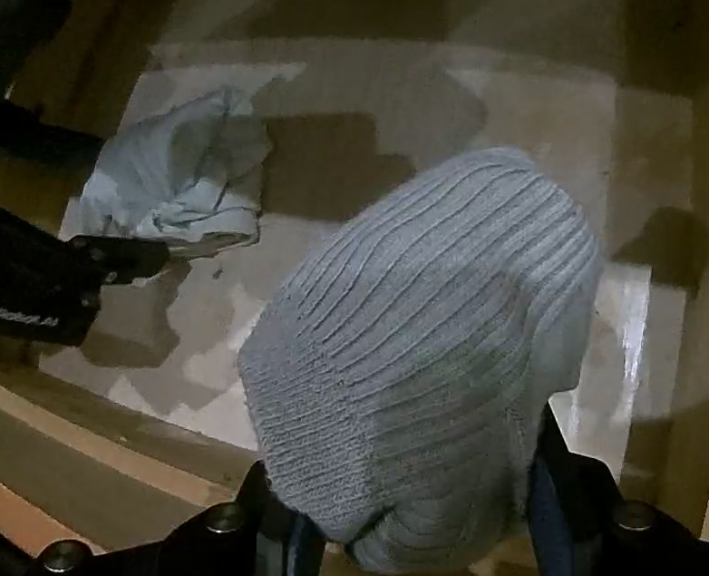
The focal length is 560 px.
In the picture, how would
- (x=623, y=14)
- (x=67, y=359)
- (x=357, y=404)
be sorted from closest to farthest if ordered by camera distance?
(x=357, y=404), (x=623, y=14), (x=67, y=359)

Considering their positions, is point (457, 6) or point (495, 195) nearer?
point (495, 195)

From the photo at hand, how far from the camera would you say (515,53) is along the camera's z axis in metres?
0.25

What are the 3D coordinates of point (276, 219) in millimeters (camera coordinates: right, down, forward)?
(-38, -32, 267)

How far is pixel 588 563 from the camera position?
7.1 centimetres

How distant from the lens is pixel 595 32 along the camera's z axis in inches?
9.27

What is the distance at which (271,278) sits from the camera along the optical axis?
26.2cm

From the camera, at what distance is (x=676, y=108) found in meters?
0.21

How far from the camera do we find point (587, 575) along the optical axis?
0.07m

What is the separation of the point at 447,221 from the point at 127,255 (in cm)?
16.9

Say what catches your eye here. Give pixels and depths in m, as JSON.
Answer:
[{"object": "grey ribbed garment", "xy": [422, 343], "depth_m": 0.088}]

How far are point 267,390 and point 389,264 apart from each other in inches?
1.18

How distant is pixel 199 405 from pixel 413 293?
19.9 centimetres

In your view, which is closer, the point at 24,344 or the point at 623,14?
the point at 623,14

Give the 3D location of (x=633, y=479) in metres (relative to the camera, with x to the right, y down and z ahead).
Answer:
(0.107, 0.077, 0.192)

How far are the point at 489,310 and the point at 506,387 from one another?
0.01 meters

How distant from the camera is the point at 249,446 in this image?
0.25m

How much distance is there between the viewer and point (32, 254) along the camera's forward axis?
175 millimetres
